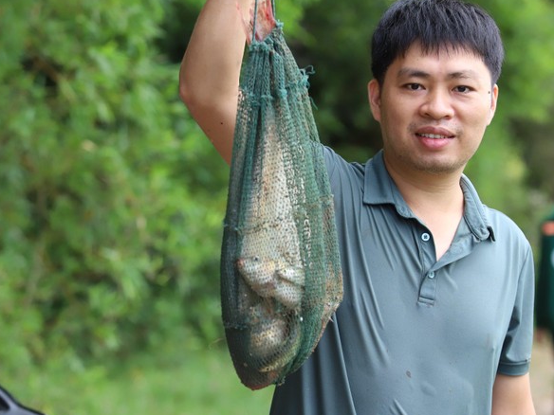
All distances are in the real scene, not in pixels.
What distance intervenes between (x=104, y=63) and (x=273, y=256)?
289 cm

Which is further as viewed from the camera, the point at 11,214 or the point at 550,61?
the point at 550,61

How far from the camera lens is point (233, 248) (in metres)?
1.84

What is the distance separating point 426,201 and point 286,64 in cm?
51

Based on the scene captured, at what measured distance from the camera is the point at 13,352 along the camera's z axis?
4.59m

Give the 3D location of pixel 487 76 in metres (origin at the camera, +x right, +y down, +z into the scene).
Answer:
(0.50, -0.31, 2.17)

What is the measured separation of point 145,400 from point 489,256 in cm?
478

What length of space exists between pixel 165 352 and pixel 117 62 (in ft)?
12.1

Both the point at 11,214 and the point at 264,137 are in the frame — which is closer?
the point at 264,137

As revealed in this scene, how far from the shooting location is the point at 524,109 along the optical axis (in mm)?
8015

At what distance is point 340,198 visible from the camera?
84.8 inches

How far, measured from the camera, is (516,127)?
38.6ft

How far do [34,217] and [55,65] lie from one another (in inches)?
40.3

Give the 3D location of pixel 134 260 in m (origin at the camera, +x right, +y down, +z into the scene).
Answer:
(-0.77, 0.28, 4.96)

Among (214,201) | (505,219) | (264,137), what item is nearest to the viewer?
(264,137)

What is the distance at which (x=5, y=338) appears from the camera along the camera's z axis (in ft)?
15.1

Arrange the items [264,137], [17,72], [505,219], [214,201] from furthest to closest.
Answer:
[214,201] > [17,72] > [505,219] > [264,137]

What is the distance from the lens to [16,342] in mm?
4758

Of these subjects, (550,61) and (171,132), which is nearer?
(171,132)

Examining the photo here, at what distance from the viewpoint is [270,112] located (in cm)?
190

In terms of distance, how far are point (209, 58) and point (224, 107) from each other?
0.37 ft

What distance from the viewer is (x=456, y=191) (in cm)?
225

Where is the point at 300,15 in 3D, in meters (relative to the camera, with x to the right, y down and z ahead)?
(0.16, -1.29, 6.16)
